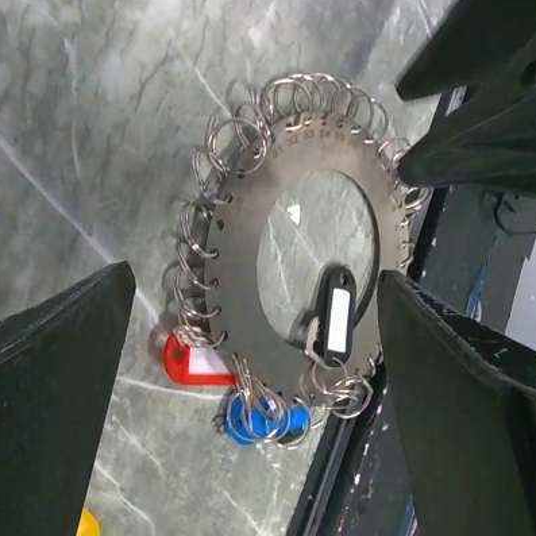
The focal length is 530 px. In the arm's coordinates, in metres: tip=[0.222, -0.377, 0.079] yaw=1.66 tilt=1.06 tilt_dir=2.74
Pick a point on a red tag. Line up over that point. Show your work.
Red tag: pixel (189, 366)
Where the gripper would land: (146, 260)
Gap right in the image: about 0.015 m
Gap up in the image: about -0.042 m
Image right, in the arm's axes = (cos(yaw), sin(yaw)) = (cos(1.66), sin(1.66)) = (-0.089, 0.996)
Image up, in the arm's axes = (-sin(yaw), cos(yaw)) = (-0.996, -0.089)
Move = gap right * image right + gap up * image up = 0.015 * (-0.089, 0.996) + (-0.042) * (-0.996, -0.089) = (0.040, 0.019) m
Goal = tip + move = (0.222, -0.377) + (0.040, 0.019) = (0.262, -0.358) m
Distance to move = sqrt(0.040^2 + 0.019^2) = 0.044 m
Lined up before the move (within 0.02 m)? 0.044 >= 0.02, so no
